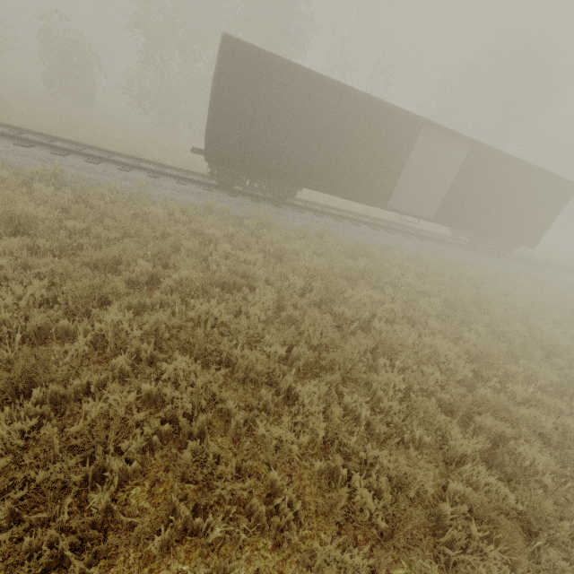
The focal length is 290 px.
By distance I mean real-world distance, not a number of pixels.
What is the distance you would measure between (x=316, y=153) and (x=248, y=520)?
11.1 metres

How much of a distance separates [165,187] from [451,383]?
34.8 feet

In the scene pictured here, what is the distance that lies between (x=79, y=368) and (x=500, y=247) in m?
20.3

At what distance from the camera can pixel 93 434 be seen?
296 cm

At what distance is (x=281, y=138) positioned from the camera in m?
10.4

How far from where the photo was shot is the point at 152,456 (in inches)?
128

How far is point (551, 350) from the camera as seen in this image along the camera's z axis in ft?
28.8

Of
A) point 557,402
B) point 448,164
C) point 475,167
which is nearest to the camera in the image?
point 557,402

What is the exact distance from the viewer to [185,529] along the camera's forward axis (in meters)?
2.78

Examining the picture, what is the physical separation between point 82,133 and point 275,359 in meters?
18.5

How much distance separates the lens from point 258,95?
377 inches

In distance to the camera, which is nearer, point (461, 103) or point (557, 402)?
point (557, 402)

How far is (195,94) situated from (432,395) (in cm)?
2990

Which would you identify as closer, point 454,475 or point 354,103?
point 454,475

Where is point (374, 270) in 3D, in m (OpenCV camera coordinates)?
(2.89, -0.55, 9.49)

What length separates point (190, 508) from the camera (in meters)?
2.67

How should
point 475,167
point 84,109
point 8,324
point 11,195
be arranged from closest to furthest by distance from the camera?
point 8,324, point 11,195, point 475,167, point 84,109

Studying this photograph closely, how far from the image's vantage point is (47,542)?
230cm

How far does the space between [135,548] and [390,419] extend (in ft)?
11.3

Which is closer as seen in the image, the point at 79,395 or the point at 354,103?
the point at 79,395

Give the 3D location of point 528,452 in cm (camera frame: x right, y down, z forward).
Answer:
(354, 242, 420)

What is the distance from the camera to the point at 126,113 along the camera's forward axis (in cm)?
3109

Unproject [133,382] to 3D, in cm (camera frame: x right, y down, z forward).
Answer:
(-213, 132, 398)
